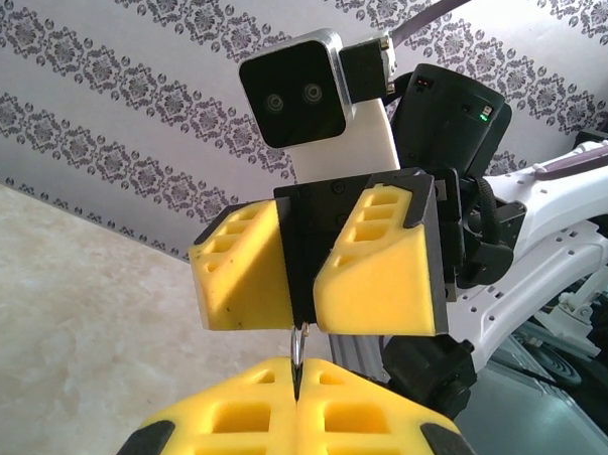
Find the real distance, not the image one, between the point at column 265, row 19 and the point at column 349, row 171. Somewhere around 0.51 m.
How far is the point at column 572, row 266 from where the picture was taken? 0.41 m from the camera.
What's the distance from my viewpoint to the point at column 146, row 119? Somewhere near 0.64 m.
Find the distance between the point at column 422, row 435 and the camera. About 0.06 m from the camera.
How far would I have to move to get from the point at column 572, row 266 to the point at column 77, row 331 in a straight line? Straight line: 0.50 m.
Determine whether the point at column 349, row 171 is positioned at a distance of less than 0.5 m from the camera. Yes
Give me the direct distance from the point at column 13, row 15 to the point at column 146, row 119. They're about 0.24 m apart.
